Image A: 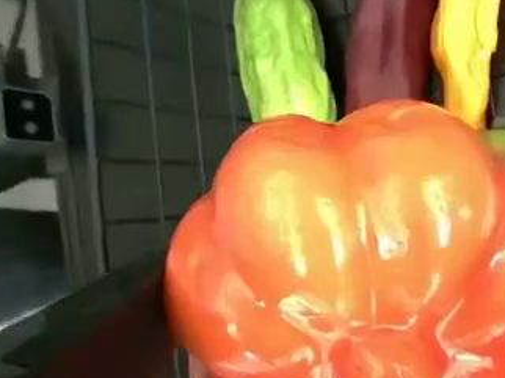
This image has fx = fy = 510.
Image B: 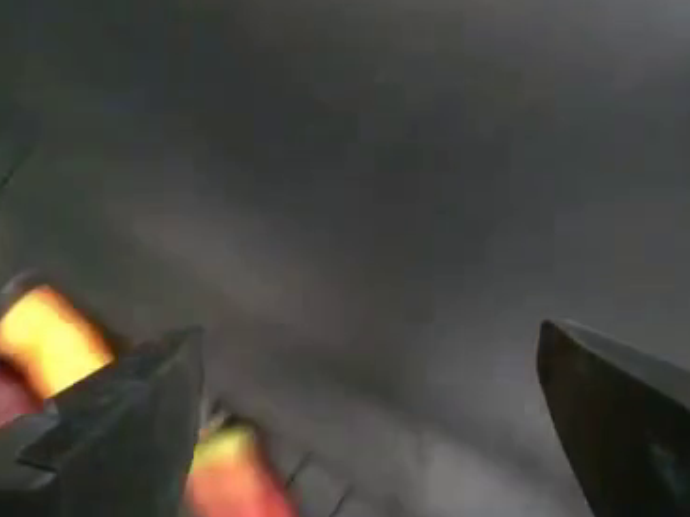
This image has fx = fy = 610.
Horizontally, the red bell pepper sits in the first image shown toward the right.
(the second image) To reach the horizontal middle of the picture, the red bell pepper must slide right.
